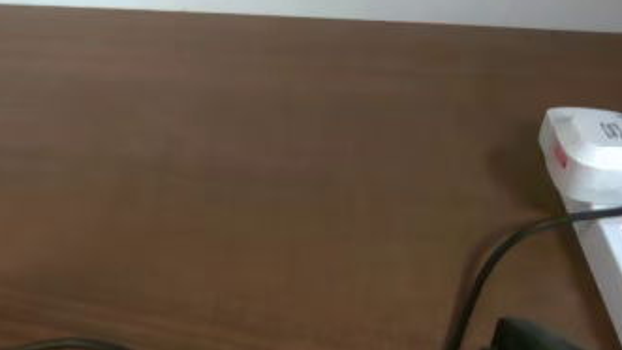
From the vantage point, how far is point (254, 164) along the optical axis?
16.32 inches

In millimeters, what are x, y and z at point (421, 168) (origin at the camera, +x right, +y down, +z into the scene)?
(71, -5, 424)

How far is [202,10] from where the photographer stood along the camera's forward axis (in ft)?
2.011

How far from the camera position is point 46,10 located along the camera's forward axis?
603 mm

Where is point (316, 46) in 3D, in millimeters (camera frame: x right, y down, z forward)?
(4, -118, 564)

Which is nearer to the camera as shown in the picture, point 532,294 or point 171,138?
point 532,294

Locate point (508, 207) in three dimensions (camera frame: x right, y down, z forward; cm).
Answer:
(11.6, 1.9, 39.8)

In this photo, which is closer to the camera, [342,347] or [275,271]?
[342,347]

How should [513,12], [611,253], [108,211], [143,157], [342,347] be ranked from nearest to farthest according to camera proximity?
1. [342,347]
2. [611,253]
3. [108,211]
4. [143,157]
5. [513,12]

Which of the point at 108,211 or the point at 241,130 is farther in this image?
the point at 241,130

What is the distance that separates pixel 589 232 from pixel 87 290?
0.271m

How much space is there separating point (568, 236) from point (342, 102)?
182 mm

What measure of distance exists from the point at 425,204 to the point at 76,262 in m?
0.212

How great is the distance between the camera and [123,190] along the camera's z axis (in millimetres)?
382

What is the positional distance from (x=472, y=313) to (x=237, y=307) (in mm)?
117

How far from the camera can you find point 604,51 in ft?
1.908

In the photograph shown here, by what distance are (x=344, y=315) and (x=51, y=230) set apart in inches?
6.91

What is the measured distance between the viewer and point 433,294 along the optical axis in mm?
337

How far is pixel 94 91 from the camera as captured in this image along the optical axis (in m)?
0.477

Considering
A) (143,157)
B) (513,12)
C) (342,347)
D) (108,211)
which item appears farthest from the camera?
(513,12)

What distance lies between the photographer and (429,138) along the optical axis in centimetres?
45.4

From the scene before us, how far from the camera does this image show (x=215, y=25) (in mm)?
589

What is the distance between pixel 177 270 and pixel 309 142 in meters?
0.148
